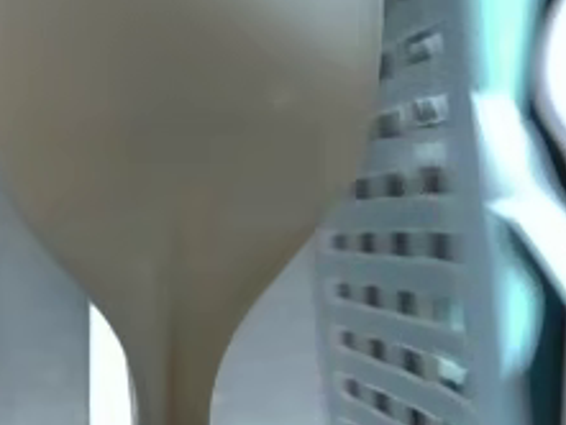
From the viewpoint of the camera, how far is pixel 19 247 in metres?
0.23

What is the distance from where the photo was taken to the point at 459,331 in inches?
6.78

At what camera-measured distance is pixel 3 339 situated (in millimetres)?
226

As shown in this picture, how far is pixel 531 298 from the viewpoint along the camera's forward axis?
0.25m

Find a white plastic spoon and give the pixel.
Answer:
(172, 3)

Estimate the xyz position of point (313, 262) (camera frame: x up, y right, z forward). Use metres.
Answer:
(-0.015, 0.008, 0.250)

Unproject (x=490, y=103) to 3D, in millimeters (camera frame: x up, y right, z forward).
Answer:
(30, 57, 246)

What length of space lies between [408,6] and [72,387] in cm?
13.6

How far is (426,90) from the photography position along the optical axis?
0.18 metres

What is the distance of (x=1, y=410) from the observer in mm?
226

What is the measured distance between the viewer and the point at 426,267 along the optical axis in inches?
7.25

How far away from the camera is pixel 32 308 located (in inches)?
8.98
